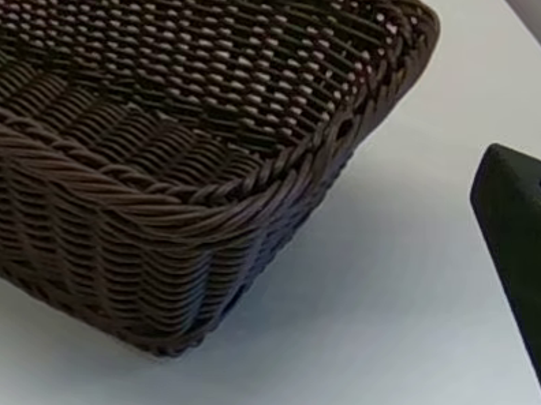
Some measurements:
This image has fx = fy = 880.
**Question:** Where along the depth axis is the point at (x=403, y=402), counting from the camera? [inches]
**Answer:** 13.7 in.

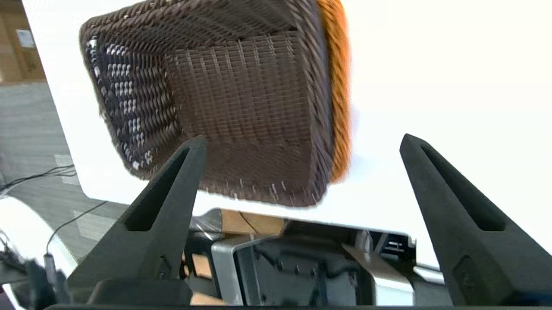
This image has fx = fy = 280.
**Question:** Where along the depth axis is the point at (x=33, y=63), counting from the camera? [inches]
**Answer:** 45.3 in.

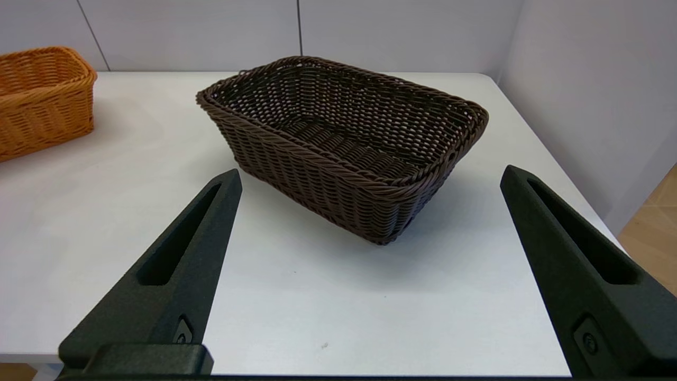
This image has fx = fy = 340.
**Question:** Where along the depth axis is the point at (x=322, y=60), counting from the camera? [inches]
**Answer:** 18.9 in.

